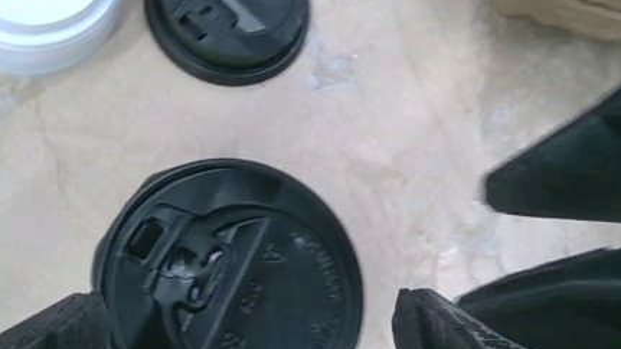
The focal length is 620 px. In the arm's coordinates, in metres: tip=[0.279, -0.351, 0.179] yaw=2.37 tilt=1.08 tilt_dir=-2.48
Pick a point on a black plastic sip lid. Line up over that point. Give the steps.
Black plastic sip lid: at (228, 273)
Spot straight below the gripper: (224, 313)
Error right in the picture ≈ 0.002 m
Error up in the picture ≈ 0.013 m
Picture right, in the arm's axes = (cos(yaw), sin(yaw)) = (cos(2.37), sin(2.37)) = (-0.717, 0.697)
Picture up, in the arm's axes = (-sin(yaw), cos(yaw)) = (-0.697, -0.717)
Move = error right × picture right + error up × picture up = 0.002 × (-0.717, 0.697) + 0.013 × (-0.697, -0.717) = (-0.010, -0.008) m
Goal = tip + move = (0.279, -0.351) + (-0.010, -0.008) = (0.269, -0.359) m
Distance to move = √((-0.010)² + (-0.008)²) = 0.013 m
Lined up before moving (within 0.02 m)? 0.013 < 0.02, so yes
